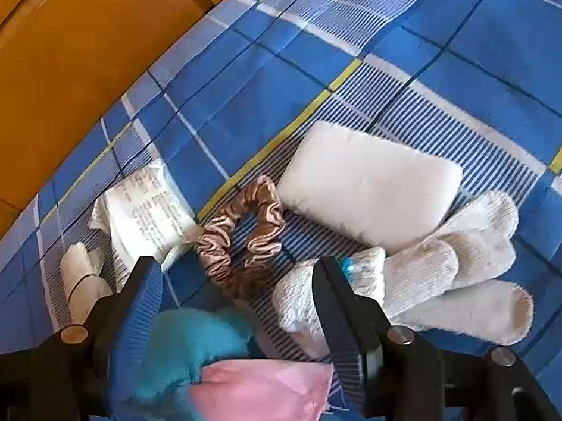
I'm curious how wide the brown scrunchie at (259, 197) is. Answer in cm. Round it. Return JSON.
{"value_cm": 5}
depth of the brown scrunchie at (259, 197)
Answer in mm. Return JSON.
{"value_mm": 203}
